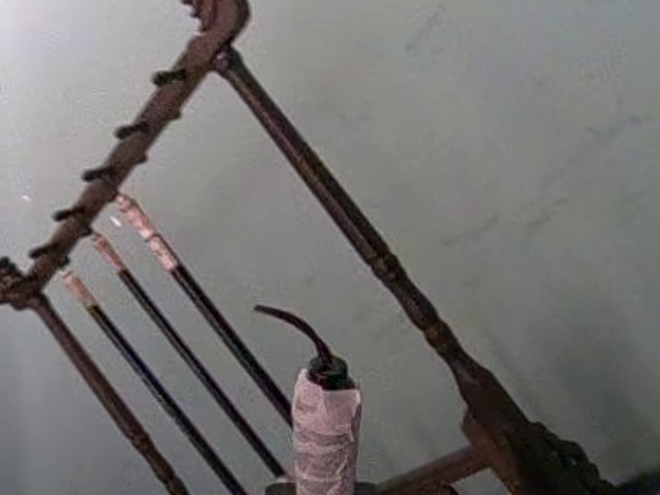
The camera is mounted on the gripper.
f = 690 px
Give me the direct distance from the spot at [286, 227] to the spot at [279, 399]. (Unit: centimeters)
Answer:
about 15.1 cm
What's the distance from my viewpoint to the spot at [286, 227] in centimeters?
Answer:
about 49.1 cm
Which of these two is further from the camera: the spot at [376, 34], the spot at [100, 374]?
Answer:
the spot at [100, 374]
